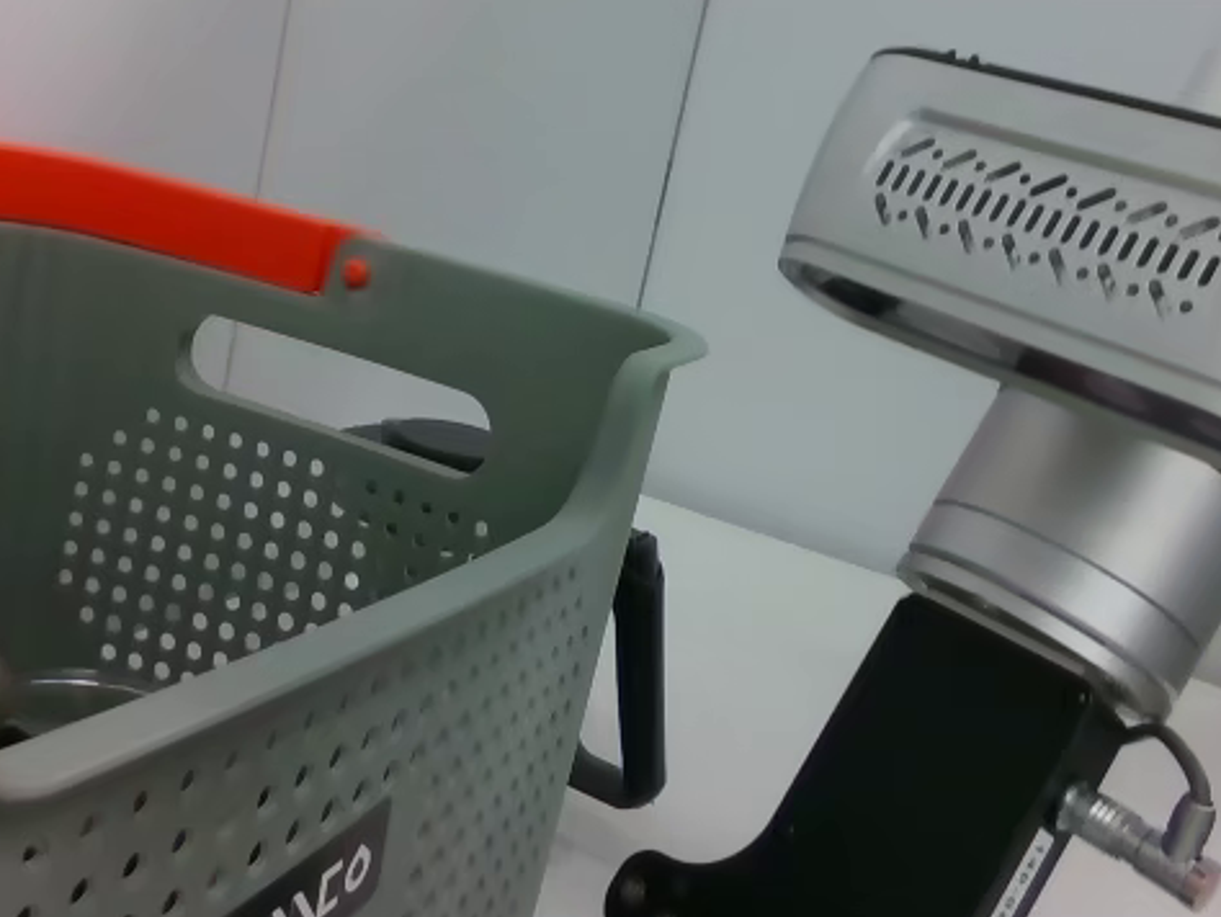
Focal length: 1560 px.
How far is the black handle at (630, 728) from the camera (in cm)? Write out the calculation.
True size ~ 7.4 cm
Edges: (612, 804), (664, 591)
Size in the image = sqrt((664 - 612)**2 + (804 - 591)**2) = 219 px
Depth = focal length * true size / size in the image = 1560 * 7.4 / 219 = 52.7 cm
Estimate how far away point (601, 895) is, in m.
0.489
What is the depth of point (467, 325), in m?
0.454
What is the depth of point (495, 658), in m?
0.327
